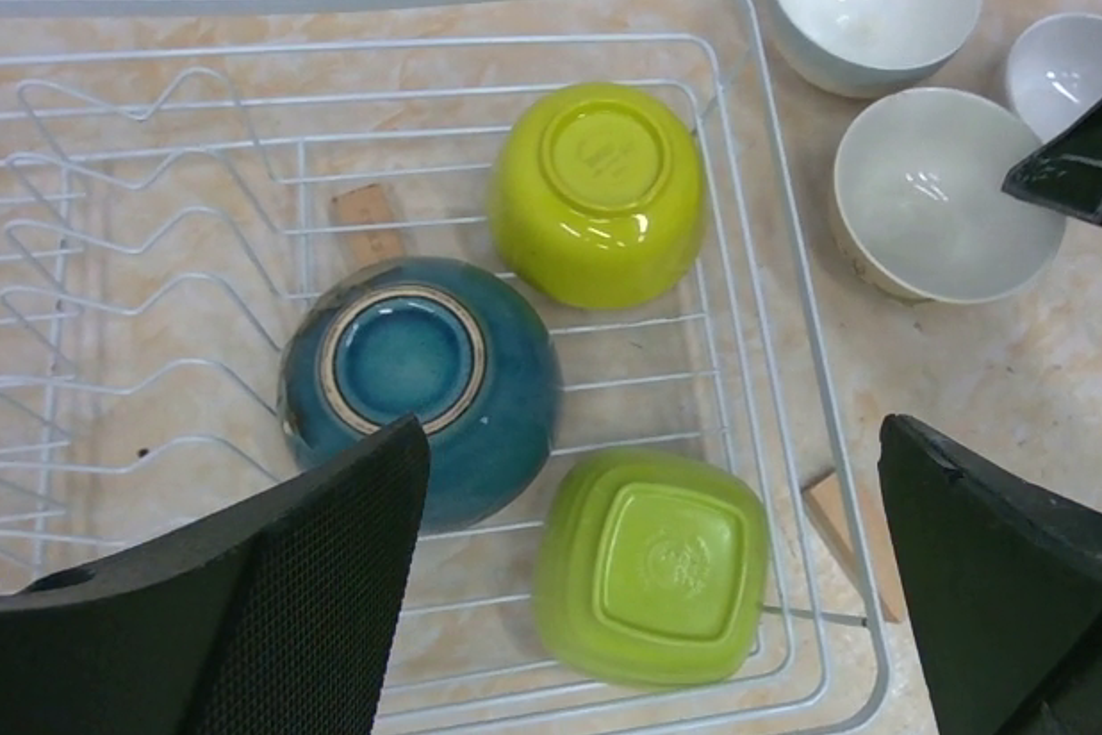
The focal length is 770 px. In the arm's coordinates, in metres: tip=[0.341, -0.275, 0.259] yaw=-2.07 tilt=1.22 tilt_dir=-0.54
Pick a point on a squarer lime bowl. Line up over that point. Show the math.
Squarer lime bowl: at (653, 566)
Where the gripper would land: (599, 526)
Error right in the image ≈ 0.022 m
Error up in the image ≈ -0.014 m
Image right, in the arm's axes = (cos(yaw), sin(yaw)) = (cos(-2.07), sin(-2.07)) = (-0.479, -0.878)
Image up, in the arm's axes = (-sin(yaw), cos(yaw)) = (0.878, -0.479)
Move = error right × image right + error up × image up = 0.022 × (-0.479, -0.878) + (-0.014) × (0.878, -0.479) = (-0.023, -0.013) m
Target = tip + move = (0.341, -0.275) + (-0.023, -0.013) = (0.318, -0.288) m
Length of the move = √((-0.023)² + (-0.013)²) = 0.026 m
Lined up already (within 0.02 m)? 0.026 ≥ 0.02, so no
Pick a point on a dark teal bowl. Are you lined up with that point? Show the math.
Dark teal bowl: at (423, 375)
Where the gripper would land: (599, 526)
Error right in the image ≈ -0.069 m
Error up in the image ≈ 0.052 m
Image right, in the arm's axes = (cos(yaw), sin(yaw)) = (cos(-2.07), sin(-2.07)) = (-0.479, -0.878)
Image up, in the arm's axes = (-sin(yaw), cos(yaw)) = (0.878, -0.479)
Move = error right × image right + error up × image up = -0.069 × (-0.479, -0.878) + 0.052 × (0.878, -0.479) = (0.079, 0.036) m
Target = tip + move = (0.341, -0.275) + (0.079, 0.036) = (0.420, -0.239) m
Length of the move = √(0.079² + 0.036²) = 0.087 m
Lined up (within 0.02 m)? 0.087 ≥ 0.02, so no
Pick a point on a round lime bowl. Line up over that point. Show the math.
Round lime bowl: at (600, 195)
Where the gripper would land: (599, 526)
Error right in the image ≈ -0.005 m
Error up in the image ≈ 0.142 m
Image right, in the arm's axes = (cos(yaw), sin(yaw)) = (cos(-2.07), sin(-2.07)) = (-0.479, -0.878)
Image up, in the arm's axes = (-sin(yaw), cos(yaw)) = (0.878, -0.479)
Move = error right × image right + error up × image up = -0.005 × (-0.479, -0.878) + 0.142 × (0.878, -0.479) = (0.127, -0.064) m
Target = tip + move = (0.341, -0.275) + (0.127, -0.064) = (0.468, -0.339) m
Length of the move = √(0.127² + (-0.064)²) = 0.142 m
Lined up already (within 0.02 m)? 0.142 ≥ 0.02, so no
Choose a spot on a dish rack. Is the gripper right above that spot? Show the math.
Dish rack: at (156, 264)
Where the gripper would land: (599, 526)
Error right in the image ≈ -0.221 m
Error up in the image ≈ 0.130 m
Image right, in the arm's axes = (cos(yaw), sin(yaw)) = (cos(-2.07), sin(-2.07)) = (-0.479, -0.878)
Image up, in the arm's axes = (-sin(yaw), cos(yaw)) = (0.878, -0.479)
Move = error right × image right + error up × image up = -0.221 × (-0.479, -0.878) + 0.130 × (0.878, -0.479) = (0.220, 0.132) m
Target = tip + move = (0.341, -0.275) + (0.220, 0.132) = (0.561, -0.143) m
Length of the move = √(0.220² + 0.132²) = 0.257 m
Lined up (within 0.02 m)? 0.257 ≥ 0.02, so no
